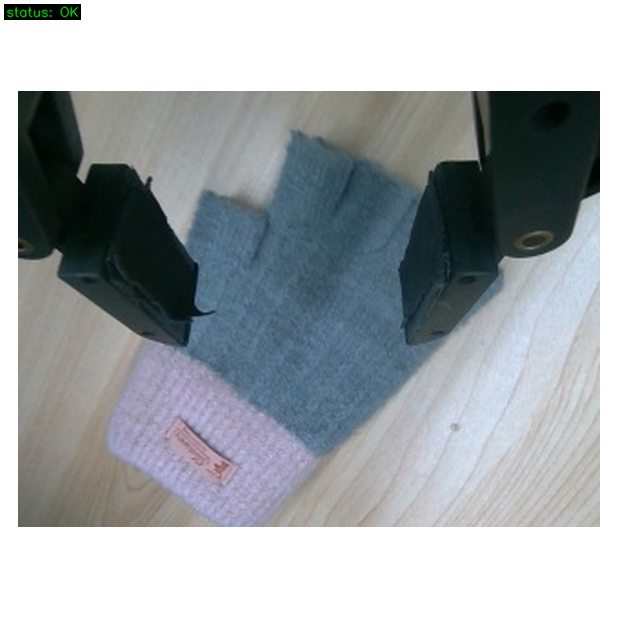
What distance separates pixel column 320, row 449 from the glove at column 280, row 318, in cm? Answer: They're about 6.9 cm apart.
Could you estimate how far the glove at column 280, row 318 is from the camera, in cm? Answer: Maybe 16.8 cm.
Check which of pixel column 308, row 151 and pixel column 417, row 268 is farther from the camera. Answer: Pixel column 308, row 151 lies farther out.
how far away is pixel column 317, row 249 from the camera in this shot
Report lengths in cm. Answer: It's about 16.1 cm away.
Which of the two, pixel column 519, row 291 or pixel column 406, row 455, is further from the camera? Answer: Pixel column 406, row 455 is the more distant one.
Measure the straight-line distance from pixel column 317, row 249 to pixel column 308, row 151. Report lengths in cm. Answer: Estimated: 3.9 cm.
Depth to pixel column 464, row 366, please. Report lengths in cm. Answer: Around 16.7 cm.
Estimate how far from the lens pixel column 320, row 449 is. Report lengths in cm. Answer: Estimated at 18.9 cm.
